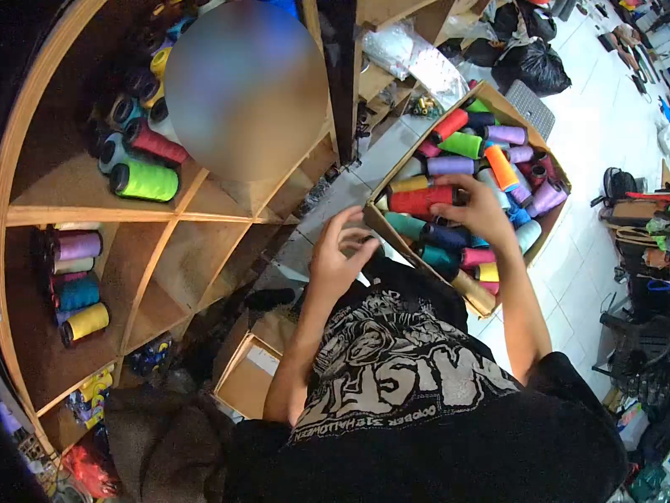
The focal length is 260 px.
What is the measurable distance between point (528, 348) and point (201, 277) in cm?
77.5

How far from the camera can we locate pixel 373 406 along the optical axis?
191mm

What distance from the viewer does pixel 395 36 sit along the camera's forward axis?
523 mm

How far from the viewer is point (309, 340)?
34.2 cm

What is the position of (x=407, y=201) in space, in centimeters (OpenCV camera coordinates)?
(11.1, -7.8, 38.1)

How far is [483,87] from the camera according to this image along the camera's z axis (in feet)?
1.468

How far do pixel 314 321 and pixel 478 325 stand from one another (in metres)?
0.368

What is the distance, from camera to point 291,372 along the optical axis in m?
0.334

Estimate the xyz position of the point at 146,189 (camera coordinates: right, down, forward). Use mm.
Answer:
(-231, -75, 243)

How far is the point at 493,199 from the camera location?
0.306m

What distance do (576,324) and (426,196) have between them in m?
2.011

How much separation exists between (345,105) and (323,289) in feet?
1.758

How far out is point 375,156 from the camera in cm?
121.8

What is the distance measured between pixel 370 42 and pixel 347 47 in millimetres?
296

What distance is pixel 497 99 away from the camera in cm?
44.6

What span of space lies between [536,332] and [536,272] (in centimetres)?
148.8

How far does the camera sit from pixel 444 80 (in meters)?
0.597

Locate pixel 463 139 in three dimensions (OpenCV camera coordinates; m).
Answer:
(0.271, -0.246, 0.467)
